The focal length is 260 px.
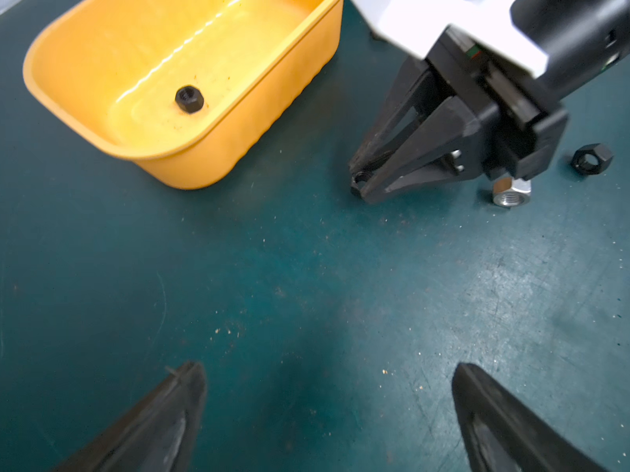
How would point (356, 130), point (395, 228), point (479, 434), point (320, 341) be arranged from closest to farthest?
point (479, 434)
point (320, 341)
point (395, 228)
point (356, 130)

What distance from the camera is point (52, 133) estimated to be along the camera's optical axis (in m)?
0.26

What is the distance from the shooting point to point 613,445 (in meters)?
0.15

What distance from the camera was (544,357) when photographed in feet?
0.54

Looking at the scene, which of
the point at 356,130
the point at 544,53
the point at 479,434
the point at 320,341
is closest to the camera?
the point at 479,434

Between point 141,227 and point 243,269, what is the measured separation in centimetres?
9.1

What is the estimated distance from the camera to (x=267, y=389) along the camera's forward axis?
17.4 cm

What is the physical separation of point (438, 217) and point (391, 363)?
10.6 cm

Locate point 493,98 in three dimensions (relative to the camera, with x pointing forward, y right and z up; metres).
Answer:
(0.130, 0.093, 0.067)

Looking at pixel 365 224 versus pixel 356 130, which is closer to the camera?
pixel 365 224

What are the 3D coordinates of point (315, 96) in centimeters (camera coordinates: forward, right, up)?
(24.7, 0.2, 12.3)

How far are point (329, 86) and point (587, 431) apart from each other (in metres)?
0.30

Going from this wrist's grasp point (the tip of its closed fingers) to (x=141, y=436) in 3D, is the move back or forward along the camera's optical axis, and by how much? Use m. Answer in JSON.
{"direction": "back", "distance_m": 0.028}

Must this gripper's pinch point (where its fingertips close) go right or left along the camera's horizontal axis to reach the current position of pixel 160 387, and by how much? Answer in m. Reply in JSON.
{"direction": "left", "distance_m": 0.052}

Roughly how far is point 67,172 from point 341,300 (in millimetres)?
257

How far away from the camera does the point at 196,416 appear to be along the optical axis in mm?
94

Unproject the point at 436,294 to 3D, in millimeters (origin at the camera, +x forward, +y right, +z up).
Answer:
(183, 86, -38)

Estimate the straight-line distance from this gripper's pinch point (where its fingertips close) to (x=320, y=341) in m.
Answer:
0.09

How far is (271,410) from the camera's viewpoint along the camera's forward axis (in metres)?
0.17

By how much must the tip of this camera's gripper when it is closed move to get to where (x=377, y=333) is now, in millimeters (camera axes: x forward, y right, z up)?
(82, 37, -14)

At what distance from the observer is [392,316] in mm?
181

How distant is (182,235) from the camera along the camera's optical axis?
0.21 metres

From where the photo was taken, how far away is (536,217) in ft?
0.64

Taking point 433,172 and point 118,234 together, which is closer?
point 433,172

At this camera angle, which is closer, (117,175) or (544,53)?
(544,53)

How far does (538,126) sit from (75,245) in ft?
1.02

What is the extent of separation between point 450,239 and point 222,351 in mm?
179
